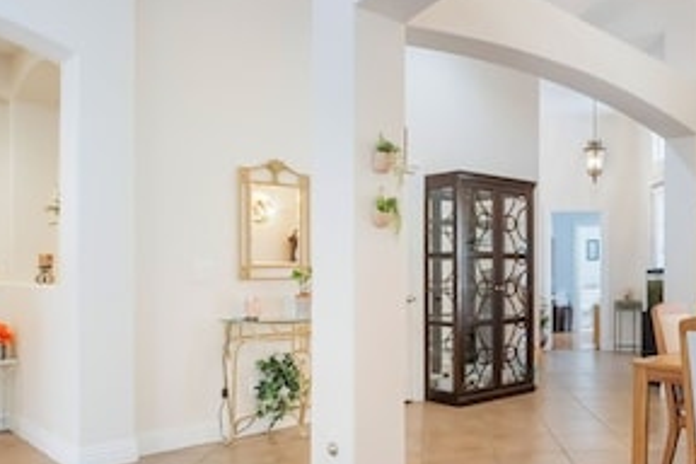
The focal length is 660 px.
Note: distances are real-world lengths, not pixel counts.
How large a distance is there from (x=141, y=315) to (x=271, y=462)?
4.07 feet

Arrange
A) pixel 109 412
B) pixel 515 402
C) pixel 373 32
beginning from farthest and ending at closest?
pixel 515 402
pixel 109 412
pixel 373 32

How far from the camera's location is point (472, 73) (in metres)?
6.35

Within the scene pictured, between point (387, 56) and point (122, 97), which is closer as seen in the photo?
point (387, 56)

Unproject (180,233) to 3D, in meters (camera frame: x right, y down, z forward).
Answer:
(-1.04, 0.04, 4.51)

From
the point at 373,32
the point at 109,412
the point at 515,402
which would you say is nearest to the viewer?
the point at 373,32

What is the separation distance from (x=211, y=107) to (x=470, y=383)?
3.02 metres

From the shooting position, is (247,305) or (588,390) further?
(588,390)

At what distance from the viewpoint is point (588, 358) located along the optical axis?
8.25m

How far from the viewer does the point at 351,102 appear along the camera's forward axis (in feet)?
10.3

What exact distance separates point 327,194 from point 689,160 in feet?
12.8

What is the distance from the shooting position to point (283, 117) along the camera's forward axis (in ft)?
16.3

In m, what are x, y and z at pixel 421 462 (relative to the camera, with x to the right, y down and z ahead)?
(0.45, 1.39, 3.81)

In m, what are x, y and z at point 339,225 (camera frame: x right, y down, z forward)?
(-0.02, -0.01, 3.14)

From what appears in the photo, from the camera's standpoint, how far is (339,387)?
121 inches

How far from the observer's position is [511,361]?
5.95m

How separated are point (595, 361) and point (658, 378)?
548 cm

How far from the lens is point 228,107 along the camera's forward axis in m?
4.77

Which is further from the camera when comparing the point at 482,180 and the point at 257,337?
the point at 482,180

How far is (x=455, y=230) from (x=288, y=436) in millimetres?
2299

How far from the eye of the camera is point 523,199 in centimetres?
623

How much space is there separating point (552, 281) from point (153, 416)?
7475 millimetres

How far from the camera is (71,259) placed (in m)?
4.08
